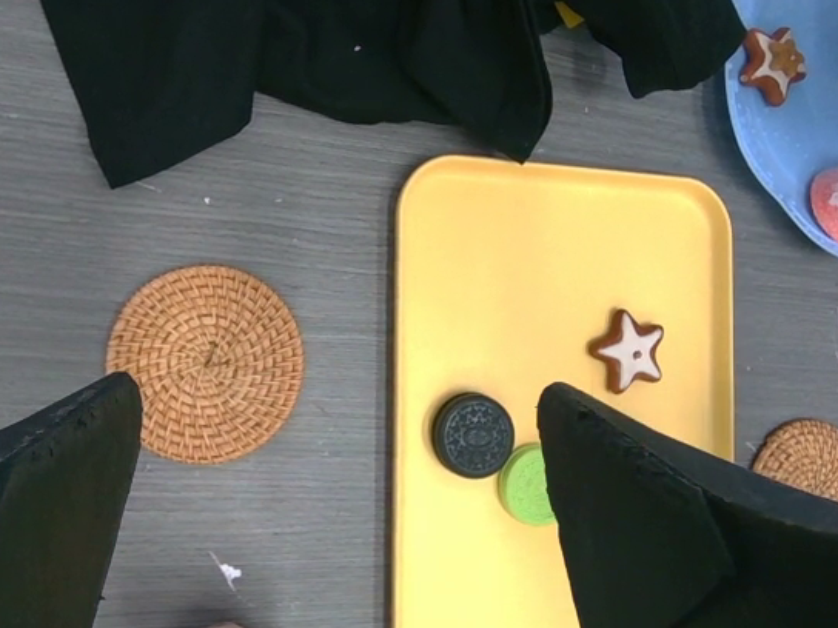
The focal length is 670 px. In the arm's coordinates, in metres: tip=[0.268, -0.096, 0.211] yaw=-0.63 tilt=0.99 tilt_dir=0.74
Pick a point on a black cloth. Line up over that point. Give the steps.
Black cloth: pixel (376, 30)
Spot straight below the gripper: (229, 384)
Gap right in the image ≈ 0.068 m
Gap up in the image ≈ 0.181 m
Image right, in the arm's axes = (cos(yaw), sin(yaw)) = (cos(-0.63), sin(-0.63)) = (0.808, -0.589)
Image up, in the arm's axes = (-sin(yaw), cos(yaw)) = (0.589, 0.808)
Move = gap right × image right + gap up × image up = 0.068 × (0.808, -0.589) + 0.181 × (0.589, 0.808) = (0.162, 0.106) m
Target = tip + move = (0.268, -0.096) + (0.162, 0.106) = (0.430, 0.010) m
Length of the move = √(0.162² + 0.106²) = 0.194 m
Lined up before moving (within 0.02 m)? 0.194 ≥ 0.02, so no
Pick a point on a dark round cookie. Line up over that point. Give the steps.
Dark round cookie: pixel (470, 425)
Spot straight below the gripper: (229, 384)
Gap right in the image ≈ 0.128 m
Gap up in the image ≈ -0.022 m
Image right, in the arm's axes = (cos(yaw), sin(yaw)) = (cos(-0.63), sin(-0.63)) = (0.808, -0.589)
Image up, in the arm's axes = (-sin(yaw), cos(yaw)) = (0.589, 0.808)
Move = gap right × image right + gap up × image up = 0.128 × (0.808, -0.589) + (-0.022) × (0.589, 0.808) = (0.090, -0.093) m
Target = tip + move = (0.268, -0.096) + (0.090, -0.093) = (0.358, -0.189) m
Length of the move = √(0.090² + (-0.093)²) = 0.129 m
Lined up before moving (within 0.02 m)? 0.129 ≥ 0.02, so no
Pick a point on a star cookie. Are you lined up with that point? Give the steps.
Star cookie: pixel (626, 348)
Spot straight below the gripper: (229, 384)
Gap right in the image ≈ 0.228 m
Gap up in the image ≈ 0.020 m
Image right, in the arm's axes = (cos(yaw), sin(yaw)) = (cos(-0.63), sin(-0.63)) = (0.808, -0.589)
Image up, in the arm's axes = (-sin(yaw), cos(yaw)) = (0.589, 0.808)
Move = gap right × image right + gap up × image up = 0.228 × (0.808, -0.589) + 0.020 × (0.589, 0.808) = (0.196, -0.118) m
Target = tip + move = (0.268, -0.096) + (0.196, -0.118) = (0.464, -0.214) m
Length of the move = √(0.196² + (-0.118)²) = 0.229 m
Lined up (within 0.02 m)? 0.229 ≥ 0.02, so no
